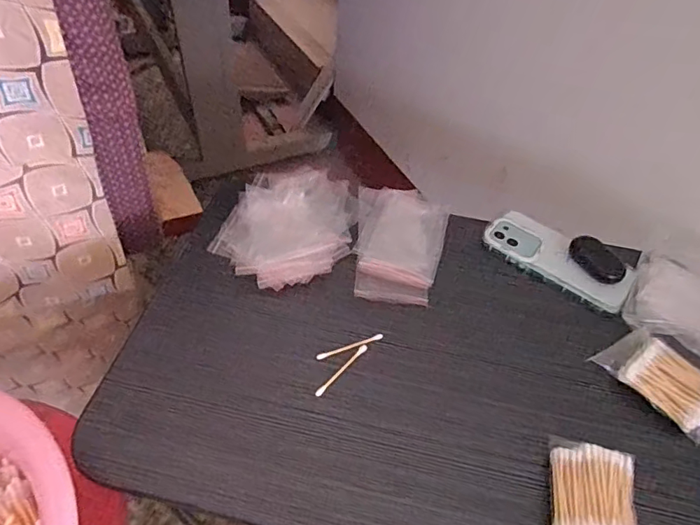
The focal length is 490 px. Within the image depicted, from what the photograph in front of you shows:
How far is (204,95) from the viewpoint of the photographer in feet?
3.942

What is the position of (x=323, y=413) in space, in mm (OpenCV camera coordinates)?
(-24, 135, 440)

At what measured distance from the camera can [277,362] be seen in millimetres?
467

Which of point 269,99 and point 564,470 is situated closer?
point 564,470

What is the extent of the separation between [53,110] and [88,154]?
55mm

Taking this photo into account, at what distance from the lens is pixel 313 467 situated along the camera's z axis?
41.5 centimetres

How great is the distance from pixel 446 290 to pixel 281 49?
5.181 feet

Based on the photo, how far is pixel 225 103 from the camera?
1.233 metres

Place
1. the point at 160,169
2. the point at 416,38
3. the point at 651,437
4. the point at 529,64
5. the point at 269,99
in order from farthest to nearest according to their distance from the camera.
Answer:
the point at 269,99 → the point at 416,38 → the point at 529,64 → the point at 160,169 → the point at 651,437

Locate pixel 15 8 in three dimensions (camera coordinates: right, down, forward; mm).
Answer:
(-270, -205, 396)

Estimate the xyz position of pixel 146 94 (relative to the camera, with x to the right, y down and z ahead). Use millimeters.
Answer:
(-659, -543, 1590)

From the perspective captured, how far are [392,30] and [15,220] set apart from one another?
0.876m

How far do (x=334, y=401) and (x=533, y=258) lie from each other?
28.3cm

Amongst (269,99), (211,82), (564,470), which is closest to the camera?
(564,470)

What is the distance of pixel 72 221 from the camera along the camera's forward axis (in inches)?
21.80

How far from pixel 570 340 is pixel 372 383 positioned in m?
0.208

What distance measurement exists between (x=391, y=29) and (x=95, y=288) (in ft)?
2.760

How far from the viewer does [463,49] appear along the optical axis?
932mm

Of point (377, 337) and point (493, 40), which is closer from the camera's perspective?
point (377, 337)

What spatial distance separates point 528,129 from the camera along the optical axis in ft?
2.672

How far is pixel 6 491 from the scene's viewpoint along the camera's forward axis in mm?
380

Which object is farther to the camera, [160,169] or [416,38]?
[416,38]

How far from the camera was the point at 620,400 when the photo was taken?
1.522ft
